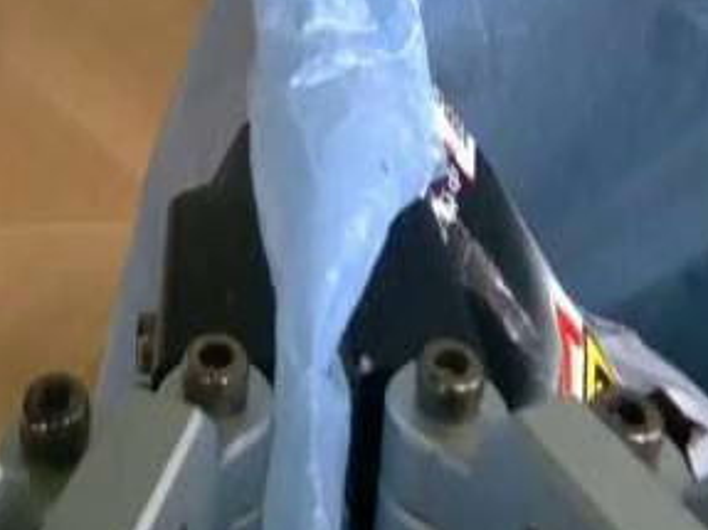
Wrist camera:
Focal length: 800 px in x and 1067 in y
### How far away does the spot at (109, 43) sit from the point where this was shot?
63.2 cm.

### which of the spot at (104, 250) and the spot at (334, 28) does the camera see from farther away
The spot at (104, 250).

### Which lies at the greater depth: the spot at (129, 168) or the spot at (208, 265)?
The spot at (129, 168).

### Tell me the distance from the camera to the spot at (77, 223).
54.3 cm.

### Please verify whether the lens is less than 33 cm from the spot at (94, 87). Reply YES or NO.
NO.

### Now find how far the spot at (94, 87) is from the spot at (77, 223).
10.5 cm.

